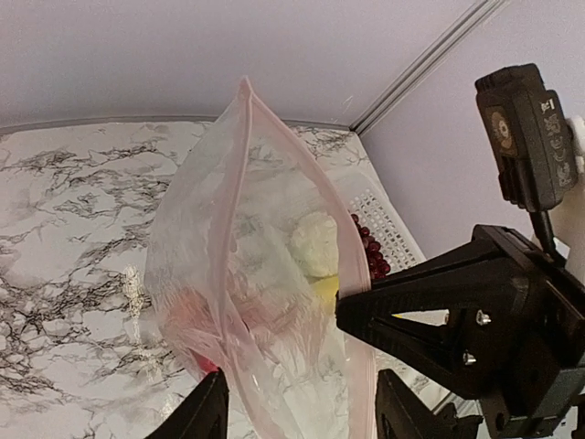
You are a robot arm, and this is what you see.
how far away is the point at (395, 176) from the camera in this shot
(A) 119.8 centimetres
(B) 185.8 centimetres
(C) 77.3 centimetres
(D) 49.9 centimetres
C
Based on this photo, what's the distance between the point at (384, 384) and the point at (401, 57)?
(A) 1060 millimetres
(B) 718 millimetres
B
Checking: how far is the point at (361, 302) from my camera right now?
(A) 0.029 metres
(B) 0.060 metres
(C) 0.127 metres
C
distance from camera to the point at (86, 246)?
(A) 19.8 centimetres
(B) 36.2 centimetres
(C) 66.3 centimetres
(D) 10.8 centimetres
B
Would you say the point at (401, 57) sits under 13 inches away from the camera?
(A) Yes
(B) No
B
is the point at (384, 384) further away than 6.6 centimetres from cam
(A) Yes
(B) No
A
